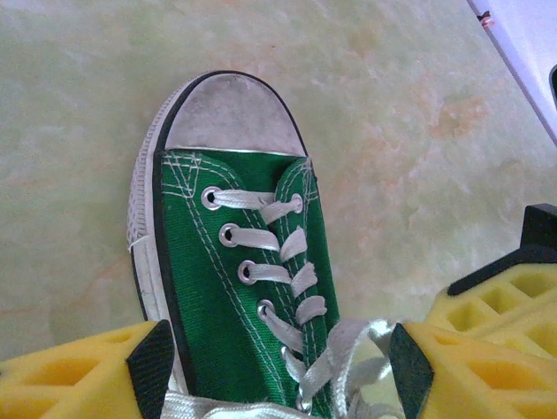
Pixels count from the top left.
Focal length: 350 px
Q1. Let me know the depth of the spot at <438, 223>. (Unit: mm) Reply in plain English.
A1. Roughly 284 millimeters.

Q2. When you look at this picture and think about how far things are from the camera, which would you say is nearer, the scuffed white toe cap located at <230, 116> or the spot at <502, 233>? Reply in plain English.
A2. That's the scuffed white toe cap located at <230, 116>.

Q3. By how much does the camera's distance to the spot at <541, 60> exceed its distance to the spot at <139, 306> (mm)? Reply in plain English.
A3. Around 412 millimeters deeper.

